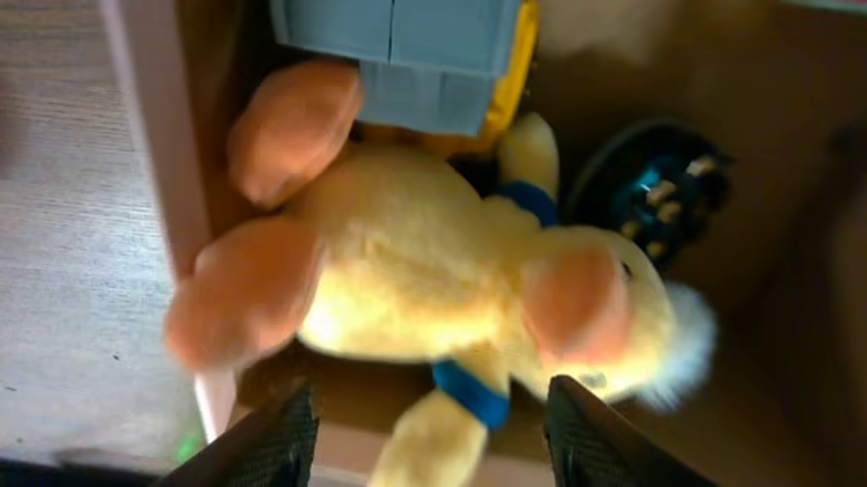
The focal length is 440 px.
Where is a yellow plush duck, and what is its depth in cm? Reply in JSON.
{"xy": [401, 271], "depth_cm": 10.6}
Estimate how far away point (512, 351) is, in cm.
11.4
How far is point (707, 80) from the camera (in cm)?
14.7
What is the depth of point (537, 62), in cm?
15.1
